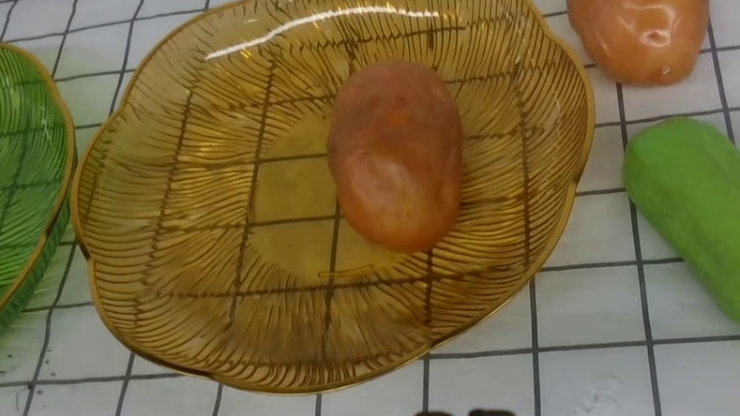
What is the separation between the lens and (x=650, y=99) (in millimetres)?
420

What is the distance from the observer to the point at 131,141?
459mm

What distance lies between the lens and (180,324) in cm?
40.4

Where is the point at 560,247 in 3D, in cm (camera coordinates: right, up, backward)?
(8.8, -1.8, -38.6)

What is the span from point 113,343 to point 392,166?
0.169 metres

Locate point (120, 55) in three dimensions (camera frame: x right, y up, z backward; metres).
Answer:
(-0.151, 0.093, -0.541)

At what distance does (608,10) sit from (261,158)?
0.193 meters

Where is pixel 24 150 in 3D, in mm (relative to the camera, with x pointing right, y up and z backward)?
(-198, 33, -511)

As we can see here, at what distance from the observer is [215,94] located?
0.483m

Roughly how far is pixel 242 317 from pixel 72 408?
89mm

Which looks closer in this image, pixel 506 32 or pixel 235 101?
pixel 506 32

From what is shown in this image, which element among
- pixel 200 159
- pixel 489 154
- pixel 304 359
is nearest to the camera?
pixel 304 359

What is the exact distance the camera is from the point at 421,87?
1.253 ft

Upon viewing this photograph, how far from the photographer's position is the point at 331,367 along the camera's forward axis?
1.226 feet

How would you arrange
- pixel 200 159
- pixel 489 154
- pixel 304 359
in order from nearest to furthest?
1. pixel 304 359
2. pixel 489 154
3. pixel 200 159

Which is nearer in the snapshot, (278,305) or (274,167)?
(278,305)

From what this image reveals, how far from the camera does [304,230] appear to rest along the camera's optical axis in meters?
0.430

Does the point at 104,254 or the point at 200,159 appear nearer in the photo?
the point at 104,254

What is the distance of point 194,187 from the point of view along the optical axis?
462 mm

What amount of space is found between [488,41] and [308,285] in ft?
0.522

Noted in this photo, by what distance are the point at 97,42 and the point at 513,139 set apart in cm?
28.2

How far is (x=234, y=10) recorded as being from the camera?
47.7 centimetres

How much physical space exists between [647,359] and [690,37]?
5.95 inches
